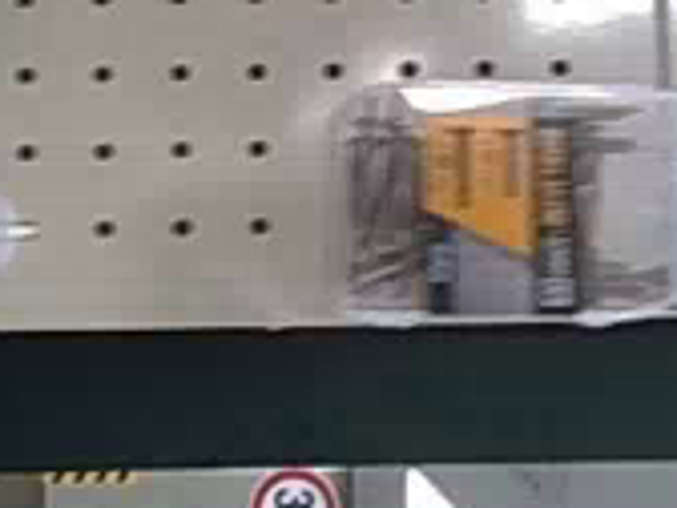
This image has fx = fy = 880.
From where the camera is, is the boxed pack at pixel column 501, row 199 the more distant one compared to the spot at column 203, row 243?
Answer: nope
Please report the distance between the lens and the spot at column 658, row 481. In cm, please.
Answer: It's 328.2 cm away.
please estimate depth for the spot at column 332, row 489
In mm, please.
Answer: 4394 mm or so.
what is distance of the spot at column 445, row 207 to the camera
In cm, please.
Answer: 24.5 cm or so.
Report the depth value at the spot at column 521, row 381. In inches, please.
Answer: Roughly 15.0 in from the viewpoint.
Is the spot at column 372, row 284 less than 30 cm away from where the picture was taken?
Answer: yep
